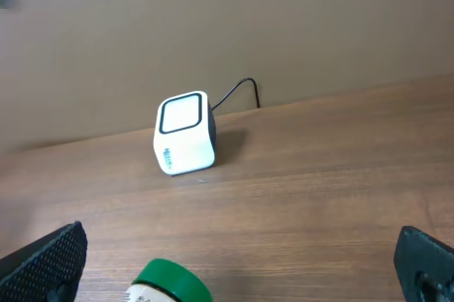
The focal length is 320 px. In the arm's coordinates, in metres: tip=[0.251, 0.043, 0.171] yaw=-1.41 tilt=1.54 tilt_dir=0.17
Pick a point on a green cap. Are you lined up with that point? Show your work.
Green cap: at (166, 275)
Going straight down, the gripper lands: below the picture
Error right in the picture ≈ -0.092 m
Error up in the picture ≈ 0.097 m
Picture right, in the arm's axes = (cos(yaw), sin(yaw)) = (cos(-1.41), sin(-1.41)) = (0.160, -0.987)
Picture up, in the arm's axes = (-sin(yaw), cos(yaw)) = (0.987, 0.160)
Move = error right * picture right + error up * picture up = -0.092 * (0.160, -0.987) + 0.097 * (0.987, 0.160) = (0.081, 0.106) m
Goal = tip + move = (0.251, 0.043) + (0.081, 0.106) = (0.332, 0.149) m
Distance to move = sqrt(0.081^2 + 0.106^2) = 0.133 m
Lined up (within 0.02 m)? 0.133 >= 0.02, so no
